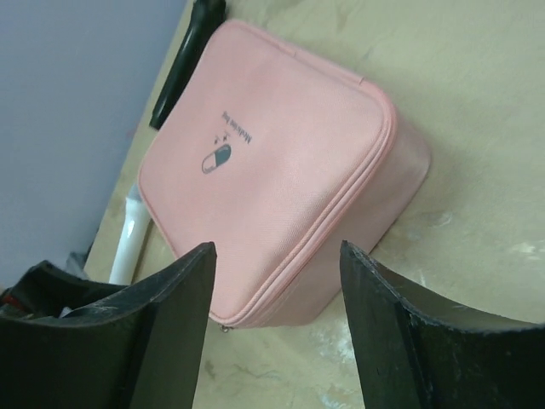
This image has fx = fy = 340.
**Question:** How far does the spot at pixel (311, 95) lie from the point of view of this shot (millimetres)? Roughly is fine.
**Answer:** The spot at pixel (311, 95) sits about 258 mm away.

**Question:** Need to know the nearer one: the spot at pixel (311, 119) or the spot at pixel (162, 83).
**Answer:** The spot at pixel (311, 119), by the look of it.

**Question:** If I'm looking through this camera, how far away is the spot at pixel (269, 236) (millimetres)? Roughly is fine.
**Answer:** I'd estimate 251 mm.

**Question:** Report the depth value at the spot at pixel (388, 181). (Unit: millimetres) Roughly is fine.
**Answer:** It's about 243 mm away.

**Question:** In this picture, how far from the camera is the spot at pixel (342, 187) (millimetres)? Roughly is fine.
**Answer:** It's 229 mm away.

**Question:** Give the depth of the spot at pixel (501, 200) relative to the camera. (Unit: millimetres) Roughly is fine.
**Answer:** Around 247 mm.

